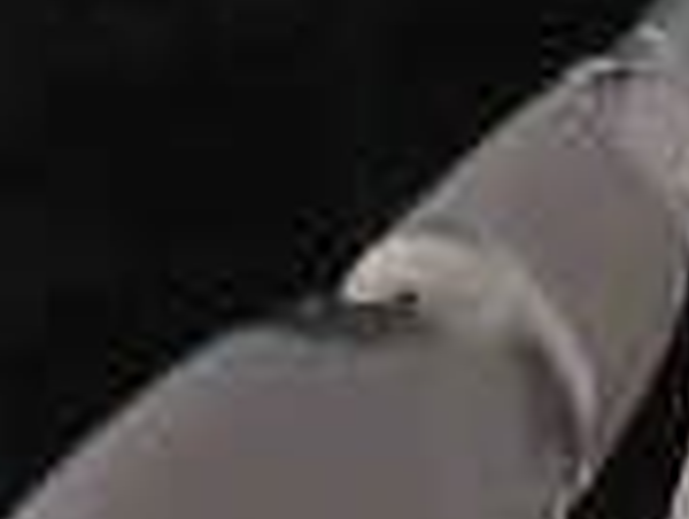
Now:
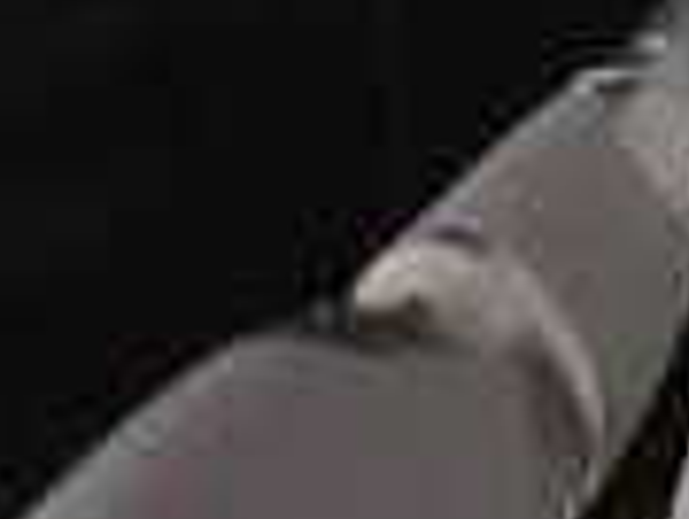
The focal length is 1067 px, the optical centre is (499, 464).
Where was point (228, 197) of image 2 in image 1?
[203, 205]
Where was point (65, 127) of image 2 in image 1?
[43, 141]
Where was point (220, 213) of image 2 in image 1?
[196, 220]
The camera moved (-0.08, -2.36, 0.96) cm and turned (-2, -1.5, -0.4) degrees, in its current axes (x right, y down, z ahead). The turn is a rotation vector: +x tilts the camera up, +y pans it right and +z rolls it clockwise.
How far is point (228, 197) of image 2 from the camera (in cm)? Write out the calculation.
Match in image 1: (203, 205)
Lens distortion: too large to triangulate
Estimated depth ~ 68.3 cm
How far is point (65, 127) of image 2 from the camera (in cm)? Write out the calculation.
Match in image 1: (43, 141)
Lens distortion: too large to triangulate
Estimated depth ~ 76.0 cm
